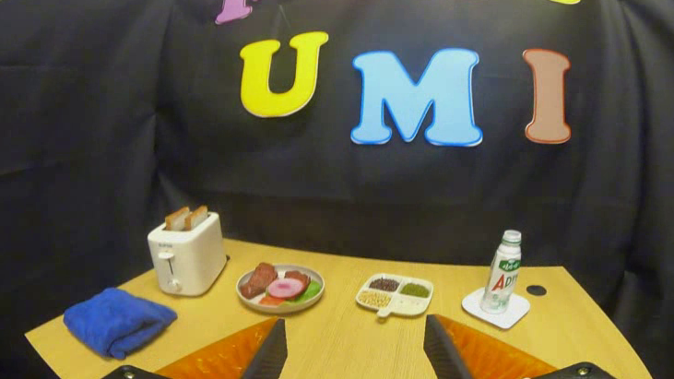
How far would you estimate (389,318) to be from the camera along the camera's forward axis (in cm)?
52.9

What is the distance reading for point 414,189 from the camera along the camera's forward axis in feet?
2.67

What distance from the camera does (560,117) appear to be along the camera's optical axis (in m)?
0.65

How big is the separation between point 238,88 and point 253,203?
0.45m

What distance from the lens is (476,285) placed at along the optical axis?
0.63 metres

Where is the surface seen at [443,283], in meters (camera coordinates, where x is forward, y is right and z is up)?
(0.660, 0.252, -0.258)

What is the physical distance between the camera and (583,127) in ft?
2.07

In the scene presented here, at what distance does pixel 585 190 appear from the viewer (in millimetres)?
652

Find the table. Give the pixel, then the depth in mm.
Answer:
[397,374], 366 mm

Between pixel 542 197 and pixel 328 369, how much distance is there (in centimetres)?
73.1

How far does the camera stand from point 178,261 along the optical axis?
0.56 meters

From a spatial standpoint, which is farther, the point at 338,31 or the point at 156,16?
the point at 156,16

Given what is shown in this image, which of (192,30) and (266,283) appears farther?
(192,30)

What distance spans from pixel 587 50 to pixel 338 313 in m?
1.07

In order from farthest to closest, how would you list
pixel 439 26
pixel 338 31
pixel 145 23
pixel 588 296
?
pixel 145 23 → pixel 338 31 → pixel 439 26 → pixel 588 296

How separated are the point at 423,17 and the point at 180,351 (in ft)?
3.55

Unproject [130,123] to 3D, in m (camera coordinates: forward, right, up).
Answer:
(0.970, -0.822, 0.308)

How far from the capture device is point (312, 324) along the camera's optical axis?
519 mm
